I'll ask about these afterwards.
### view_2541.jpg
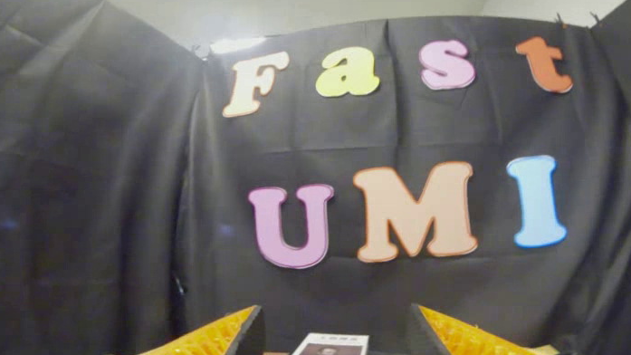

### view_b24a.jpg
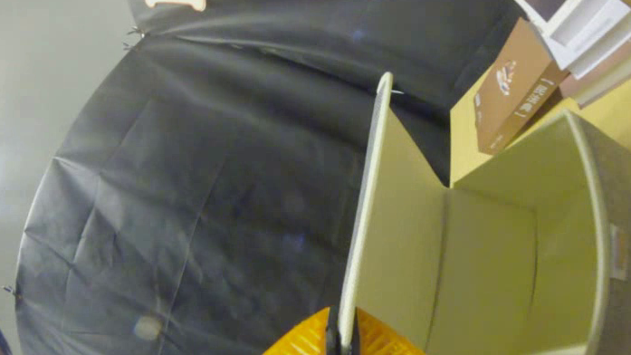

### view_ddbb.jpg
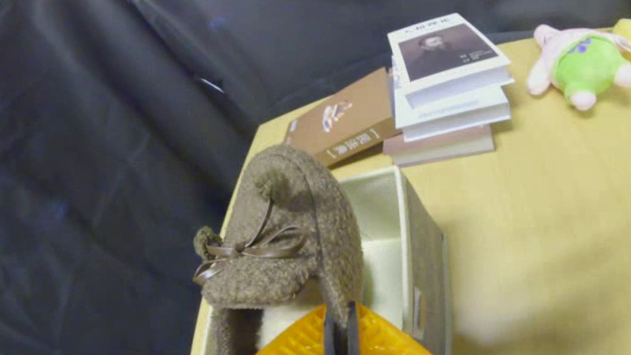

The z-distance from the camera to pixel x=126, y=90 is twenty-seven inches.
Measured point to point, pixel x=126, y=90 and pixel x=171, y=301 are twenty-six inches apart.
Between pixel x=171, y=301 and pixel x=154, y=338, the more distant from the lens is pixel x=171, y=301.
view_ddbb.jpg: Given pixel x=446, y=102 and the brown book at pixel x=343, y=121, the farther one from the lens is the brown book at pixel x=343, y=121.
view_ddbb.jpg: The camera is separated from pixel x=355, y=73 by thirty-three inches.
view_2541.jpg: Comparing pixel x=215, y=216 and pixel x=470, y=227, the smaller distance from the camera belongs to pixel x=470, y=227.
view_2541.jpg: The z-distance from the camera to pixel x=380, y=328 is thirty-two inches.
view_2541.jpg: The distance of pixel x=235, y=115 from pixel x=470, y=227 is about forty inches.
